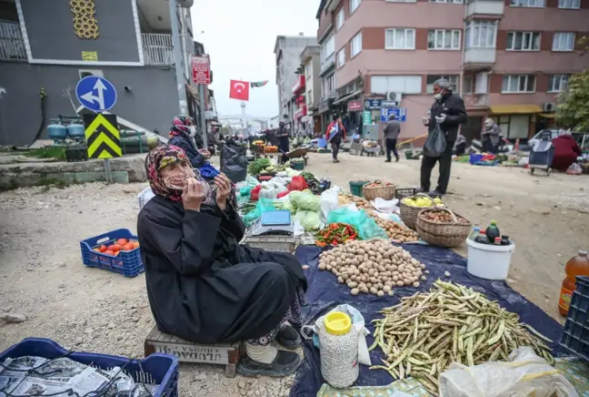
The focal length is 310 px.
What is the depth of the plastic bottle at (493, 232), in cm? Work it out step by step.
Edges: (491, 221), (497, 243)
Real span ≈ 22.4 cm
Span in the image = √((497 - 491)² + (243 - 221)²) = 23 px
Depth = focal length × real span / span in the image = 310 × 22.4 / 23 = 301.9 cm
